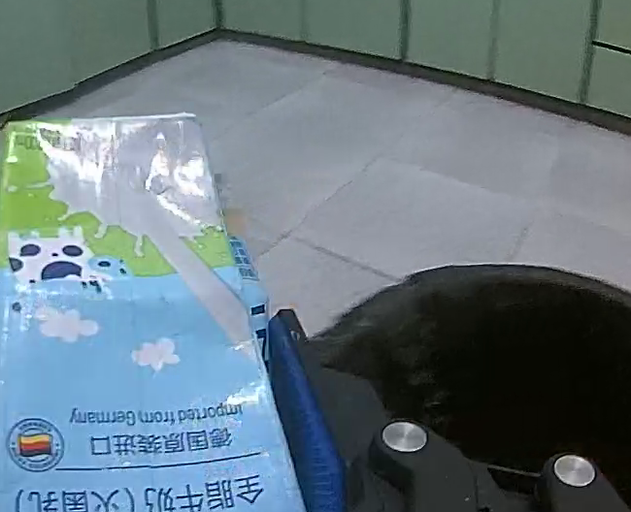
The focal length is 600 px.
The distance from the camera to the black bag located at (587, 384) is 42.6 cm.
The camera depth at point (124, 53) is 216.2 cm.
The distance from the camera to point (58, 412) is 8.4 cm.
From the viewpoint of this photo, point (111, 258) is 10.6 cm away.
The distance from the camera to point (371, 273) is 128.6 cm.
From point (111, 258) to the black bag located at (587, 384) it is 42.2 cm.
The distance from the camera to point (361, 474) is 8.0 cm.
